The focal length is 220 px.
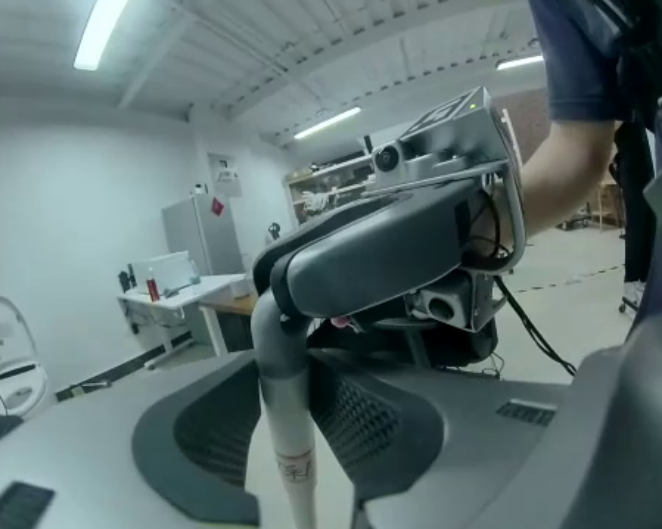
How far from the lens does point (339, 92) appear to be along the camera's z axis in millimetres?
2954

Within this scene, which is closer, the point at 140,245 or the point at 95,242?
the point at 95,242

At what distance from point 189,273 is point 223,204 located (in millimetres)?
967

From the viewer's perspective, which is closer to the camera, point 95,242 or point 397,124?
point 95,242

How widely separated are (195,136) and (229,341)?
2507 millimetres

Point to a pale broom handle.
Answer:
[292, 469]

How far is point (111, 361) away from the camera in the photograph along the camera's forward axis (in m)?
1.367

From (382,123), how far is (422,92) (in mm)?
972

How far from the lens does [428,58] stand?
2.396 m

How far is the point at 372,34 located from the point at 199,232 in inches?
110.15

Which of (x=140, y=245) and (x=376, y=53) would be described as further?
(x=376, y=53)

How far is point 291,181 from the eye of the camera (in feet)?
13.522

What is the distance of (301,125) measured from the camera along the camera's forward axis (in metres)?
3.841

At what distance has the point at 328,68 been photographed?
2.282m

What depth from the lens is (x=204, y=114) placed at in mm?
2243

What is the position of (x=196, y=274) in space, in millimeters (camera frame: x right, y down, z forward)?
(-792, 81, 1179)

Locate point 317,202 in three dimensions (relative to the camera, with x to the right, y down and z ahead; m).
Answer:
(-0.128, -0.647, 2.273)

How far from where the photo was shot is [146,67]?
3.421 feet
